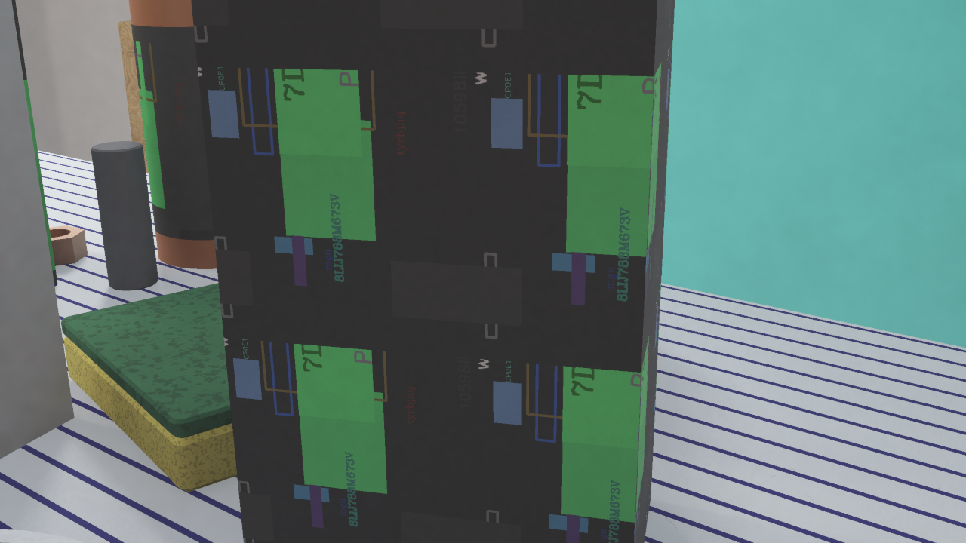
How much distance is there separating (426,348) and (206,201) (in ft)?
0.988

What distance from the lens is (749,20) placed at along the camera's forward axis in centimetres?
66.5

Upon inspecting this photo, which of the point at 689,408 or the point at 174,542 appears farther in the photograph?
the point at 689,408

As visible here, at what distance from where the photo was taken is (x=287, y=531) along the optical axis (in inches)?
9.80

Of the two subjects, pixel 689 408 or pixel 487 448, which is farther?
pixel 689 408

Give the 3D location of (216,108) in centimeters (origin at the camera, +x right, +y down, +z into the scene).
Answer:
(-5.7, -3.5, 21.8)

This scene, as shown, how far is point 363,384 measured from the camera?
0.758 ft

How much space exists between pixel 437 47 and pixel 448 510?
10.5 centimetres

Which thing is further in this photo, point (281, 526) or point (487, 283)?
point (281, 526)

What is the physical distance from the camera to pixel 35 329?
33.1 centimetres

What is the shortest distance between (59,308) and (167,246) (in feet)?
0.227

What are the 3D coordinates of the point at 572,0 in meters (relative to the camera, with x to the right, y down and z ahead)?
(0.017, -0.052, 0.194)

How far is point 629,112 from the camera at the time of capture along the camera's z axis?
0.199 metres

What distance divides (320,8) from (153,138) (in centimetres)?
31.4

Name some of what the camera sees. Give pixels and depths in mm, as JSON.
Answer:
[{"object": "cylinder", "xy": [124, 214], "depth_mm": 465}]

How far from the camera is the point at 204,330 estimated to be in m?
0.362

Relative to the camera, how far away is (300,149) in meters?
0.217

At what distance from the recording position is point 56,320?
13.37 inches
